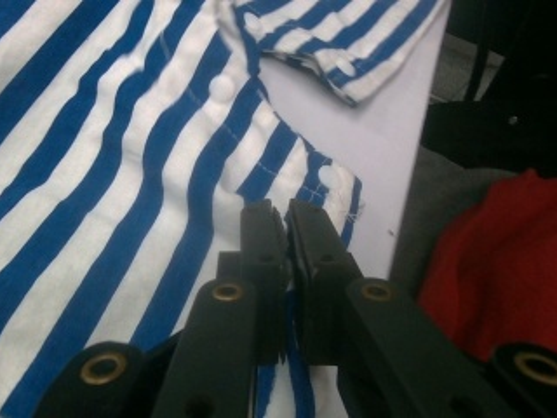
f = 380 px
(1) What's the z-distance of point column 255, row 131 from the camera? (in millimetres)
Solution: 158 millimetres
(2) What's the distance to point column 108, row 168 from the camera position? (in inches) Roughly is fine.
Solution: 5 inches
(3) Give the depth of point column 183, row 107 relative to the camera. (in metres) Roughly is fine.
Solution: 0.15 metres
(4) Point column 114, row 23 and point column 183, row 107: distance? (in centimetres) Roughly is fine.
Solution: 5 centimetres
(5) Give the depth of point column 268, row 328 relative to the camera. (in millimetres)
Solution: 78 millimetres
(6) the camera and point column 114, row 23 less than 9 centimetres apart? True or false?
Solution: false
